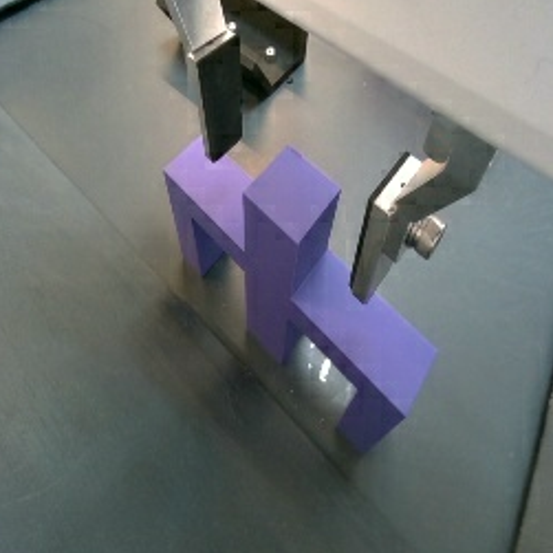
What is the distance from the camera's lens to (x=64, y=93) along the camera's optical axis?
1.026 ft

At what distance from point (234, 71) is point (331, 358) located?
0.11 meters

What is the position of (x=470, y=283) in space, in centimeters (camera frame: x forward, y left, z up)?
(25.5, -14.3, -0.4)

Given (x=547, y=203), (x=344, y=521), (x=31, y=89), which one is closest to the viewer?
(x=344, y=521)

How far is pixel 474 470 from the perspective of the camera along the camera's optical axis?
0.661 ft

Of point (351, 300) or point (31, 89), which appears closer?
point (351, 300)

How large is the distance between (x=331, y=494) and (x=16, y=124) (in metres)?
0.33

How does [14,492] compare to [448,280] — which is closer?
[14,492]

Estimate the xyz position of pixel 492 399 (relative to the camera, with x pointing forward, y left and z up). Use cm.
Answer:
(22.0, -13.7, -5.9)

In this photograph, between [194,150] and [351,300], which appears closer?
[351,300]

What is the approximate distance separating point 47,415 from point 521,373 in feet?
0.97

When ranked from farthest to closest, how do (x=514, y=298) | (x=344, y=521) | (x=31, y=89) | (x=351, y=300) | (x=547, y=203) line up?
(x=31, y=89)
(x=547, y=203)
(x=514, y=298)
(x=344, y=521)
(x=351, y=300)

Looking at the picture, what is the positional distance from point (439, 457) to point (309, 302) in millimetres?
114

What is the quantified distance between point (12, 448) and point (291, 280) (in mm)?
173

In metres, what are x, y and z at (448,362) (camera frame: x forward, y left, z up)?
(0.228, -0.113, -0.043)

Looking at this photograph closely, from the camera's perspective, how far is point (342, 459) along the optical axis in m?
0.20

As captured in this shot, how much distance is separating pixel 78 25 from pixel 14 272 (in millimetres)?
238

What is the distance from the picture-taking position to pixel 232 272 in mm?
246

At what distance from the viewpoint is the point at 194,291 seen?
23.8 centimetres

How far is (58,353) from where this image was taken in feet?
0.68

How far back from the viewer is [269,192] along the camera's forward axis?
0.14 meters

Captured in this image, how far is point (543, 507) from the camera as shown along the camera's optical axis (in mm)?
184

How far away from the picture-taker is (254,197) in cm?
14.4
